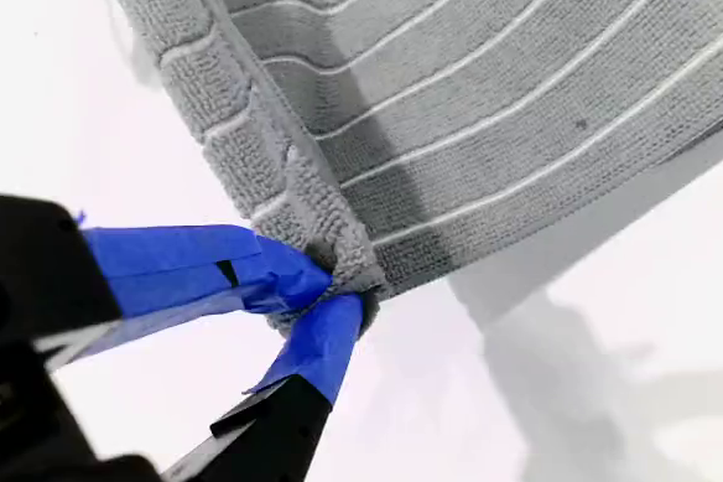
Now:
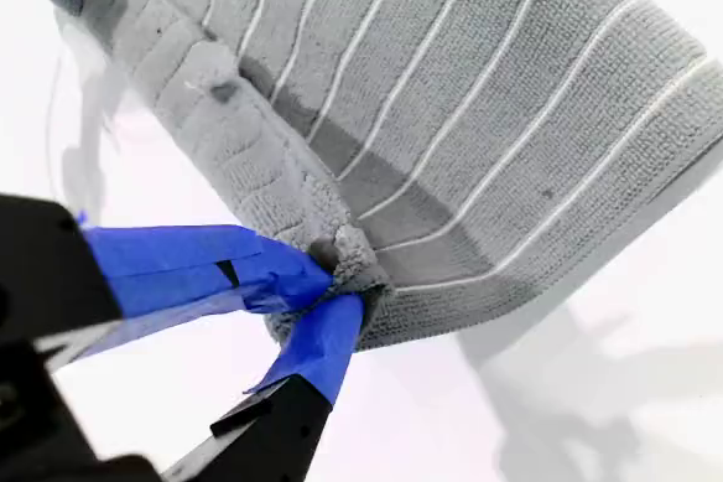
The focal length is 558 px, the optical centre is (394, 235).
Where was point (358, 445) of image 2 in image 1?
[383, 382]
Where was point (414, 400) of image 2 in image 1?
[445, 345]
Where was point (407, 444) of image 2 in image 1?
[433, 386]
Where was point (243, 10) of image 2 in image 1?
out of view
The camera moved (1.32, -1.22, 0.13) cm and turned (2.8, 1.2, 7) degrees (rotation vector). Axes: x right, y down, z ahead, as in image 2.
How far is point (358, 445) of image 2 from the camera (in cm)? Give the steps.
Match in image 1: (383, 382)
Lens distortion: small
Corrected for the turn = (383, 382) rotated by (-2.8, -1.2, -7) degrees = (391, 413)
Shift in x = 391 - 358 = 33 px
Pixels from centre = 391 - 394 = -3 px
Depth = (focal length * move right - pixels from centre * move ahead) / shift = (558 * 1.32 - (-3) * 0.13) / 33 = (736.56 - (-0.39)) / 33 = 736.95 / 33 = 22.3 cm
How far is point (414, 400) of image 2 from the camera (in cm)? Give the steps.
Match in image 1: (445, 345)
Lens distortion: small
Corrected for the turn = (445, 345) rotated by (-2.8, -1.2, -7) degrees = (449, 367)
Shift in x = 449 - 414 = 35 px
Pixels from centre = 449 - 394 = 55 px
Depth = (focal length * move right - pixels from centre * move ahead) / shift = (558 * 1.32 - 55 * 0.13) / 35 = (736.56 - 7.15) / 35 = 729.41 / 35 = 20.8 cm
